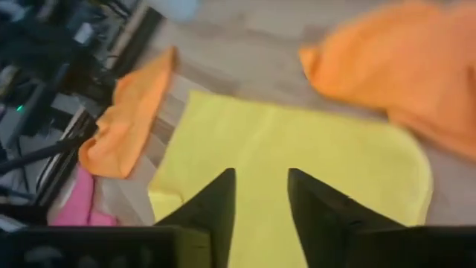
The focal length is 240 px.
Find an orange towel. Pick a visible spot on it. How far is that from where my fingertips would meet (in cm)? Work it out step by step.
Where the fingertips would meet: at (262, 177), depth ≈ 10.9 cm
Orange towel: at (109, 152), depth ≈ 53.3 cm
Forward = object depth − fingertip depth = 53.3 − 10.9 = 42.4 cm
Right of the fingertips ≈ -29.7 cm
Down from the fingertips ≈ 1.8 cm
Straight-line distance = √(forward² + right² + down²) = √(42.4² + (-29.7)² + 1.8²) = 51.8 cm
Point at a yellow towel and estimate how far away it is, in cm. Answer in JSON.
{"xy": [258, 138], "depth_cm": 34.8}
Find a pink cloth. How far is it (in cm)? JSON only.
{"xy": [76, 215], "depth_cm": 53.1}
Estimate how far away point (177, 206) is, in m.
0.39
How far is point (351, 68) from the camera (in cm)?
28.8
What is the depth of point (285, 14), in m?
0.40
